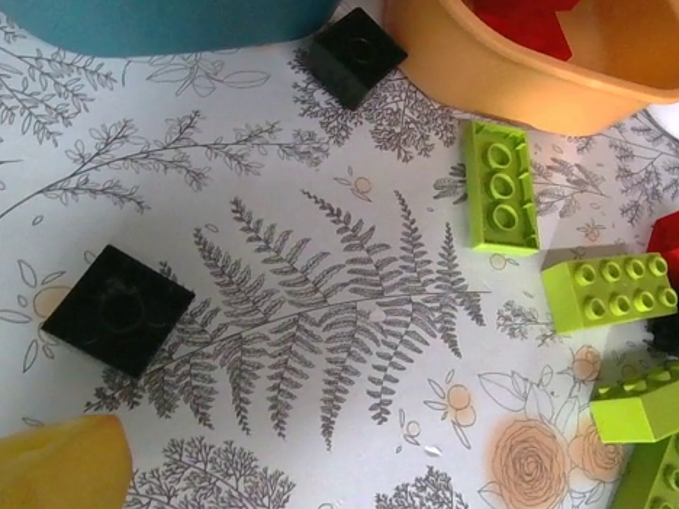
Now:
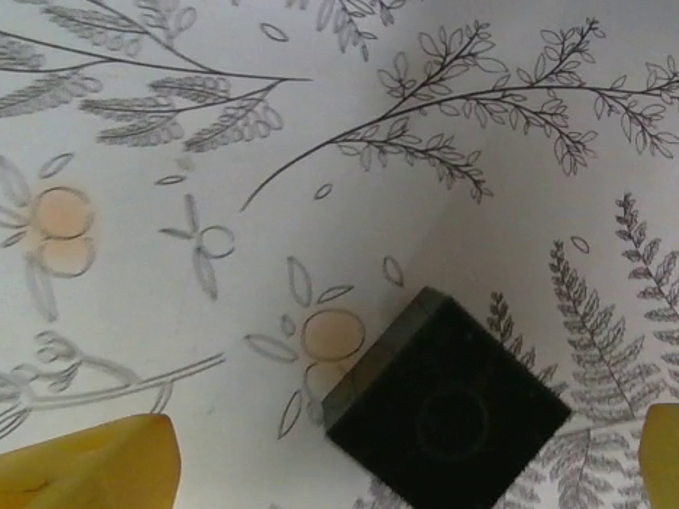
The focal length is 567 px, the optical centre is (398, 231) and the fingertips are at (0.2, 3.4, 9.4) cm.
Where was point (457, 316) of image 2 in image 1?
[117, 254]
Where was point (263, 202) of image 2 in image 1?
out of view
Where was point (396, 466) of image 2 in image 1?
[91, 339]
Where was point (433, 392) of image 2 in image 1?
[107, 296]
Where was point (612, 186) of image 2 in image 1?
[226, 194]
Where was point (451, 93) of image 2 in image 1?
[114, 157]
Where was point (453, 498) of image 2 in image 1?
[129, 352]
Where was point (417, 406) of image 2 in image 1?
[99, 305]
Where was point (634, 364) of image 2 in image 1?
[261, 290]
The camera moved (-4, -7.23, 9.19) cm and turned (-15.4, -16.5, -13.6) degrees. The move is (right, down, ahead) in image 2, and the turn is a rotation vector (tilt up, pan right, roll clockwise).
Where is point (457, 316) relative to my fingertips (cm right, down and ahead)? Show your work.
In image 1: (117, 254)
Lens distortion: small
Corrected for the turn = (117, 254) rotated by (15.4, 16.5, 13.6) degrees = (312, 59)
Shift in y = 59 - 316 = -257 px
Pixels from centre = 59 - 231 = -172 px
Depth = (focal length * move down - pixels from centre * move ahead) / shift = (567 * (-7.23) - (-172) * 9.19) / (-257) = (-4099.41 - (-1580.68)) / (-257) = -2518.73 / (-257) = 9.8 cm
Right of the camera = (x - centre x) * depth / focal length = (457 - 398) * 9.8 / 567 = 1.0 cm
Down from the camera = (y - centre y) * depth / focal length = (316 - 231) * 9.8 / 567 = 1.5 cm
Offset = (right, down, depth) - fingertips = (1.0, 1.5, 9.8) - (0.2, 3.4, 9.4) = (0.8, -1.9, 0.4) cm
Between the fingers? maybe
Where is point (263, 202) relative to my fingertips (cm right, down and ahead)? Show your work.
In image 1: out of view, so can't triangulate
Depth by eye ~ 11.5 cm
Right of the camera = (x - centre x) * depth / focal length = (263 - 398) * 11.5 / 567 = -2.7 cm
Down from the camera = (y - centre y) * depth / focal length = (202 - 231) * 11.5 / 567 = -0.6 cm
Offset = (right, down, depth) - fingertips = (-2.7, -0.6, 11.5) - (0.2, 3.4, 9.4) = (-2.9, -4.0, 2.1) cm
Between the fingers? no
